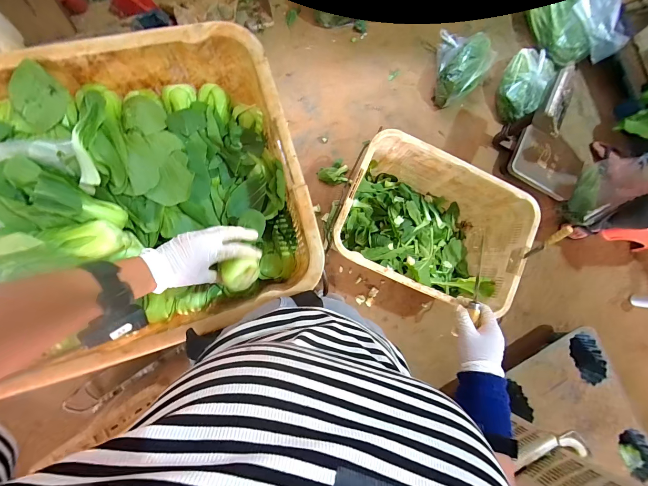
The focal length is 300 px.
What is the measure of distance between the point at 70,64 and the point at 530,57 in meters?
1.724

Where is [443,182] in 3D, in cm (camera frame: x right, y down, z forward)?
(48.3, -24.4, 120.3)

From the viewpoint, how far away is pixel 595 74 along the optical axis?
1.570 meters

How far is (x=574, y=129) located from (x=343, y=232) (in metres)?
1.336

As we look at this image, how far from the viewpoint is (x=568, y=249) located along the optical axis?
1.461 meters

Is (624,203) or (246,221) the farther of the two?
(624,203)

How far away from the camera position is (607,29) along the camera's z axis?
130.3 centimetres

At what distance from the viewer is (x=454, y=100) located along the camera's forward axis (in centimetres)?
136.9

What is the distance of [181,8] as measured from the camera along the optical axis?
1195 mm

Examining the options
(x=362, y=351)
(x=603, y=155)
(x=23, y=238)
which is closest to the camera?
(x=362, y=351)

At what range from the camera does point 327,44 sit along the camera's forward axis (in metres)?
1.420

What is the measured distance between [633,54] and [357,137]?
134.2 cm

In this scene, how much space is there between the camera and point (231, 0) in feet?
4.140

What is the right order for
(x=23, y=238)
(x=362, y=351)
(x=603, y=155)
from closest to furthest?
(x=362, y=351) → (x=23, y=238) → (x=603, y=155)

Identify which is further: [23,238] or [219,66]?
[219,66]

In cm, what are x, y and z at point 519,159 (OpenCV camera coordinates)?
(94.7, -40.3, 143.5)

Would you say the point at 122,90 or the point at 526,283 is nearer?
the point at 122,90

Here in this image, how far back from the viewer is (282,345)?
0.231 metres

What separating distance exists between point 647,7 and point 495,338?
2.089 m

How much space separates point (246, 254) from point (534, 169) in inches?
59.65

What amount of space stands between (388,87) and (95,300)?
150.4cm

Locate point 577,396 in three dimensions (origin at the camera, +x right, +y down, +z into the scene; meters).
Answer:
(1.085, 0.659, 1.271)

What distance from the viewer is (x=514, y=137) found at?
134.8 centimetres
